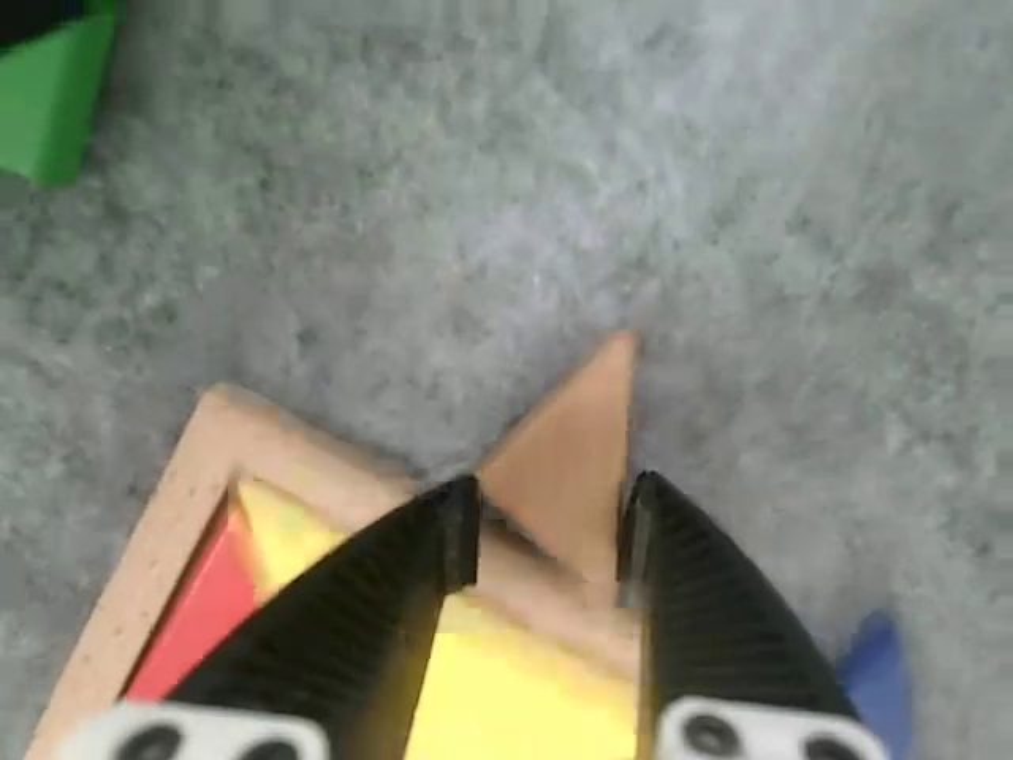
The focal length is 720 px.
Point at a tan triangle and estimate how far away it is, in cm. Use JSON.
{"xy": [554, 474], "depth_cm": 11.8}
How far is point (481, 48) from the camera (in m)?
0.11
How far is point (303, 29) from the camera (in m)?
0.11
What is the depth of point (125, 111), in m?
0.11
